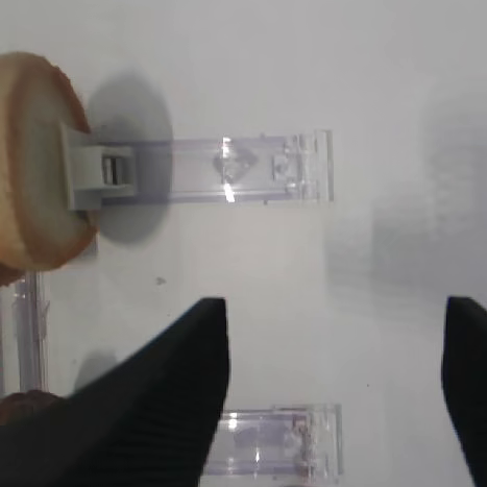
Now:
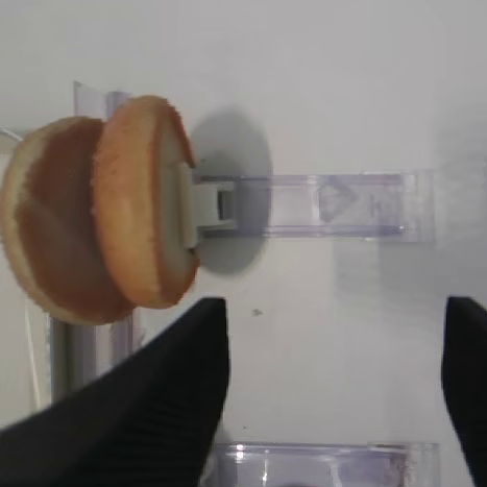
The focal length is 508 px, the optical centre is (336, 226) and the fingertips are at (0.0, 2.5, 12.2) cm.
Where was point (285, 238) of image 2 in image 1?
[187, 204]
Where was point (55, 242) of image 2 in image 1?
out of view
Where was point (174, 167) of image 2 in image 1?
[55, 127]
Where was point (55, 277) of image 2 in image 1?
out of view
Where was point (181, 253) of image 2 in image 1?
[67, 218]
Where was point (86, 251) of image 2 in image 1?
out of view
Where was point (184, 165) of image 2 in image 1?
[61, 124]
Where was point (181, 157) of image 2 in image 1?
[68, 120]
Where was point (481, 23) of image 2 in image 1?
out of view
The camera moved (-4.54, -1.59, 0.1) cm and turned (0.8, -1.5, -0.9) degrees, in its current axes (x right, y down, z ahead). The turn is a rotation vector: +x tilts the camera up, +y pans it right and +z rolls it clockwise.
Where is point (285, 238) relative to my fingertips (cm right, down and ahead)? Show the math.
Same point in image 1: (187, 204)
Lens distortion: small
Without the rotation = (187, 204) rotated by (-0.8, 1.5, 0.9) degrees = (202, 209)
Parallax in x = 202 - 285 = -83 px
Pixels from centre = 202 - 336 = -134 px
Depth = (focal length * move right - pixels from centre * move ahead) / parallax = (508 * (-4.54) - (-134) * 0.1) / (-83) = (-2306.32 - (-13.4)) / (-83) = -2292.92 / (-83) = 27.6 cm
Right of the camera = (x - centre x) * depth / focal length = (285 - 336) * 27.6 / 508 = -2.8 cm
Down from the camera = (y - centre y) * depth / focal length = (238 - 226) * 27.6 / 508 = 0.7 cm
Offset = (right, down, depth) - fingertips = (-2.8, 0.7, 27.6) - (0.0, 2.5, 12.2) = (-2.8, -1.8, 15.4) cm
Between the fingers? no
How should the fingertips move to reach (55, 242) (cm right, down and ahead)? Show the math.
Same point in image 1: out of view, so can't triangulate
Depth by eye ~ 19.9 cm
Right of the camera = (x - centre x) * depth / focal length = (55 - 336) * 19.9 / 508 = -11.0 cm
Down from the camera = (y - centre y) * depth / focal length = (242 - 226) * 19.9 / 508 = 0.6 cm
Offset = (right, down, depth) - fingertips = (-11.0, 0.6, 19.9) - (0.0, 2.5, 12.2) = (-11.0, -1.9, 7.7) cm
Between the fingers? no
